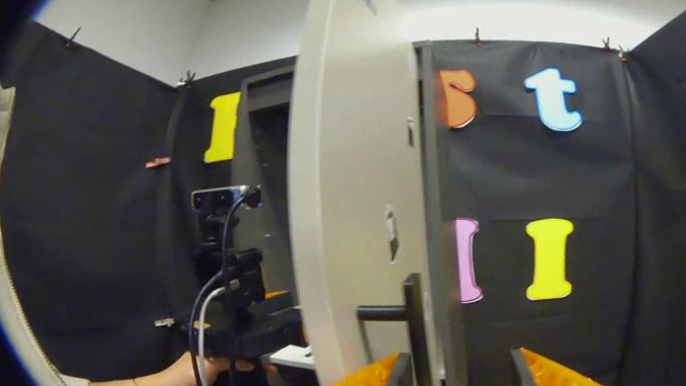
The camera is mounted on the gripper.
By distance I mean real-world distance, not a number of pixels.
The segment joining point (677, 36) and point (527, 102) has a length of 60 cm.
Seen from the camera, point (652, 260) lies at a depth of 68 cm.
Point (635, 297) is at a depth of 74 cm.
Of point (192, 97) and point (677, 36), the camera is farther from point (192, 97).
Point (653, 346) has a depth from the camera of 59 cm.
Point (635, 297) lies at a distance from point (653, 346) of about 23 cm.
